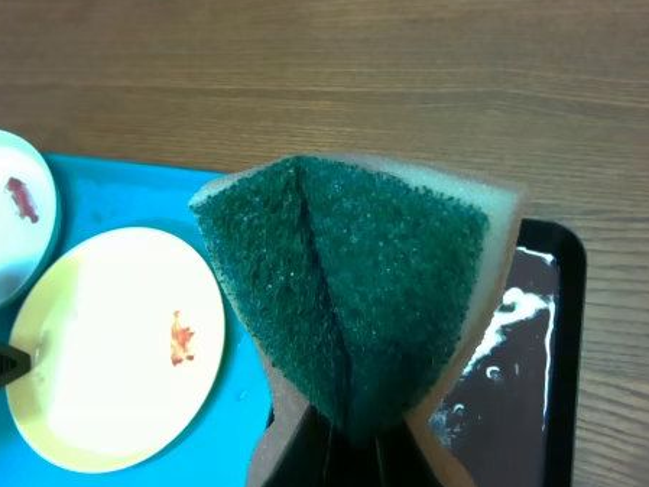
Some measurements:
[request] For this image, is the spot at pixel (463, 282) less than 0.035 meters away from the camera?
[reply] No.
[request] Would the green sponge at (349, 275) be more than 0.2 meters from the camera in this shot?
[reply] No.
[request] Is the distance from the camera to the spot at pixel (375, 372) smaller than the distance from the camera to the spot at pixel (88, 221)?
[reply] Yes.
[request] Any idea how far the green sponge at (349, 275) is from the spot at pixel (466, 250)? I need it in m. A rough figure will do. Tell me briefly.
[reply] Roughly 0.02 meters.
[request] Determine whether the spot at pixel (80, 401) is positioned farther from the camera than the spot at pixel (466, 250).
[reply] Yes.
[request] please estimate depth for the spot at pixel (162, 32)
I need it in m. A rough figure will do. Tell me briefly.
[reply] Depth: 0.51 meters.
[request] Tell me if the spot at pixel (628, 168) is nearer to the camera than 0.1 meters.
[reply] No.
